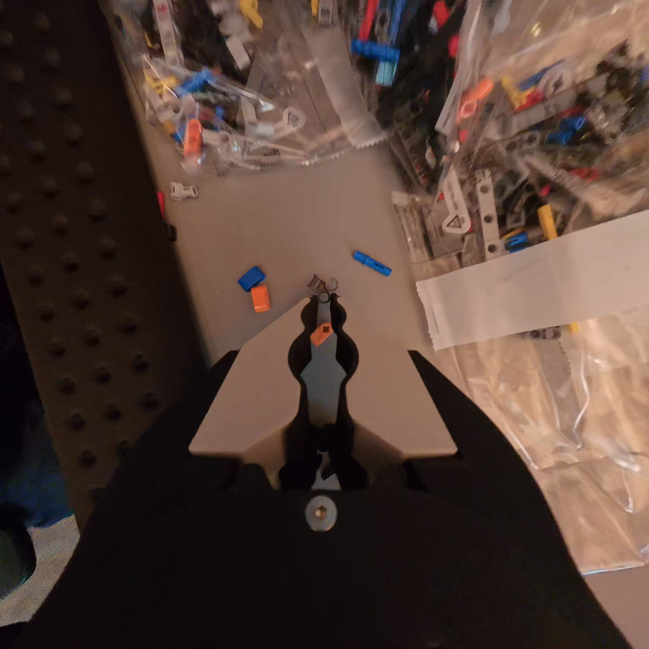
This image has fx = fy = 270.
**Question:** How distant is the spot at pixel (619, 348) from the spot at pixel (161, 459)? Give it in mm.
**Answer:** 214

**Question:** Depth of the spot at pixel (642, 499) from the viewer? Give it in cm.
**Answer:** 14.1

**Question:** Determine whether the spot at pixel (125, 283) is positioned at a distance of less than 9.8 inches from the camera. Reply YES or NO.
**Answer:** YES

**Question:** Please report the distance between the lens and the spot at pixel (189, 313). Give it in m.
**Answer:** 0.163

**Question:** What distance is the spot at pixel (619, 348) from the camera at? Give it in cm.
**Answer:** 14.6

